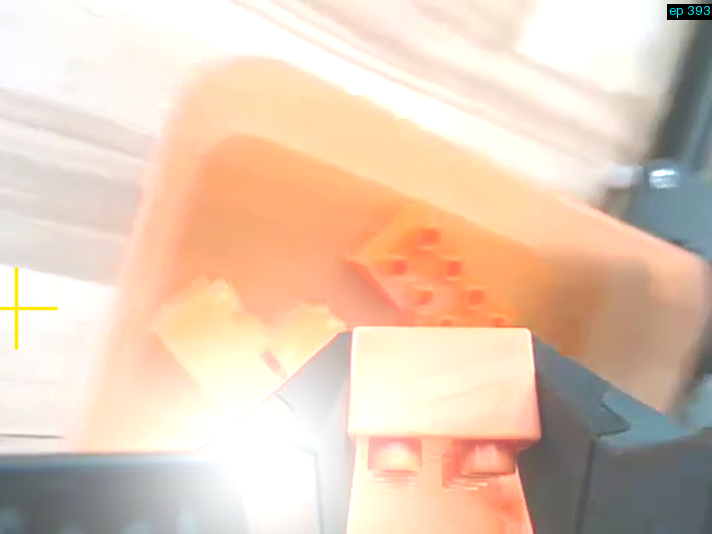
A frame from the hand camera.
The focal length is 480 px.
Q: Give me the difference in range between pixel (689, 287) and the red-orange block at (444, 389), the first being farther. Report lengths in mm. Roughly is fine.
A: 115 mm
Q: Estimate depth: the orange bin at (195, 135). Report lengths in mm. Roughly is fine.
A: 167 mm
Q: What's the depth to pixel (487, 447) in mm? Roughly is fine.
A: 79 mm
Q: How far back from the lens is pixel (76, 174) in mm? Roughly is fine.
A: 159 mm
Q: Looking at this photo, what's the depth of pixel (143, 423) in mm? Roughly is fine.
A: 179 mm
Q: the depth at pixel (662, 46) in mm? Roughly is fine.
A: 221 mm
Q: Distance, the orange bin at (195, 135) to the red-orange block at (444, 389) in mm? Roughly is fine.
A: 130 mm
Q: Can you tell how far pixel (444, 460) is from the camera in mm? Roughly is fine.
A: 89 mm
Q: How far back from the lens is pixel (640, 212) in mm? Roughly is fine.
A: 216 mm
